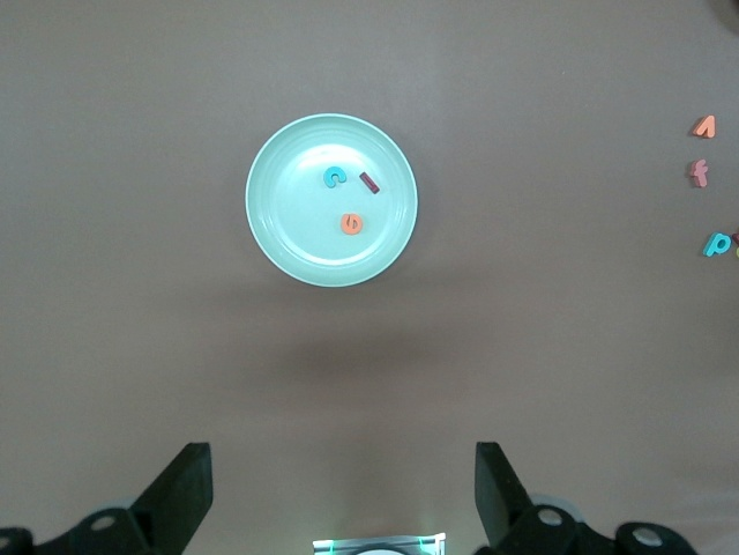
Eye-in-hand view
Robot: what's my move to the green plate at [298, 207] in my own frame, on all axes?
Left: 79mm, then up: 118mm, then forward: 378mm.
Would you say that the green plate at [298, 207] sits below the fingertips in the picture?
No.
